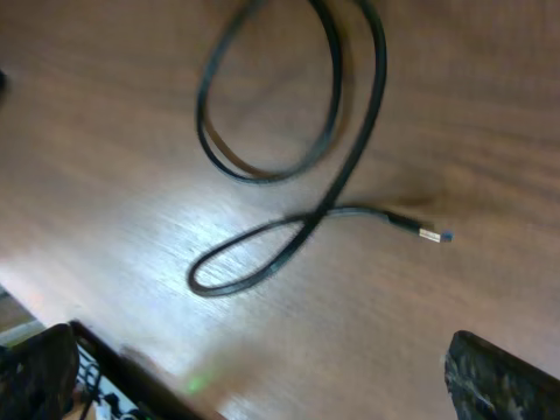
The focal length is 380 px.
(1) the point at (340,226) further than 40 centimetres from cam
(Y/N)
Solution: N.
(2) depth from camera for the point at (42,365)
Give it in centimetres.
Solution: Estimated at 7.8 centimetres.
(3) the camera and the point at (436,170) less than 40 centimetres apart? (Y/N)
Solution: Y.
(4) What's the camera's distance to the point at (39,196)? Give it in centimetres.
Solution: Around 48.7 centimetres.
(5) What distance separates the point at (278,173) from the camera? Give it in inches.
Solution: Estimated at 10.6 inches.
